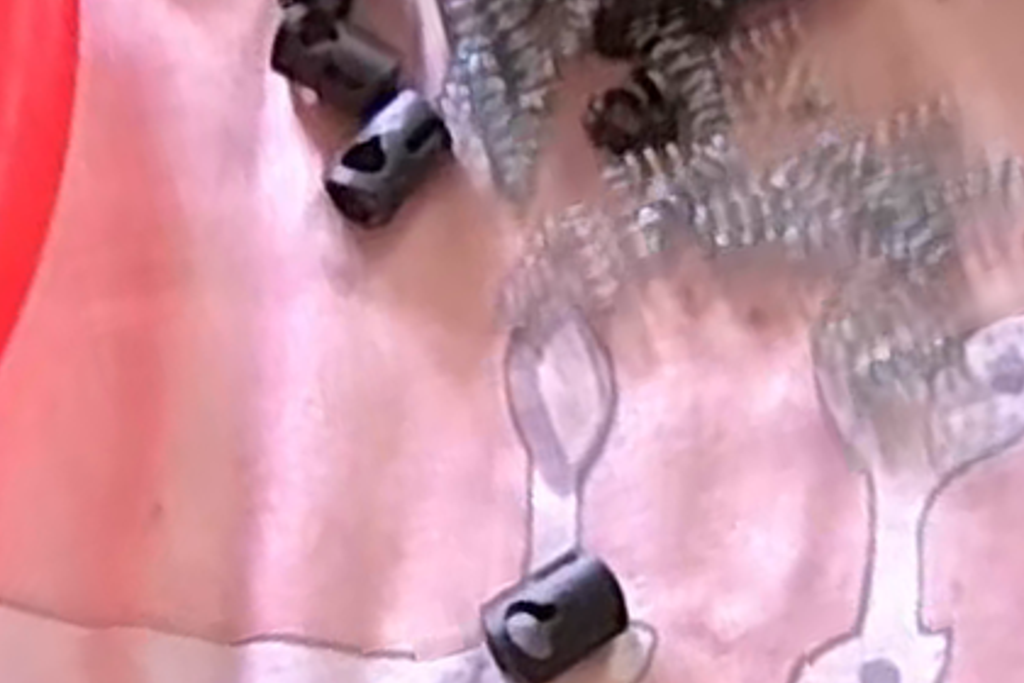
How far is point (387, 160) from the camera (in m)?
0.286
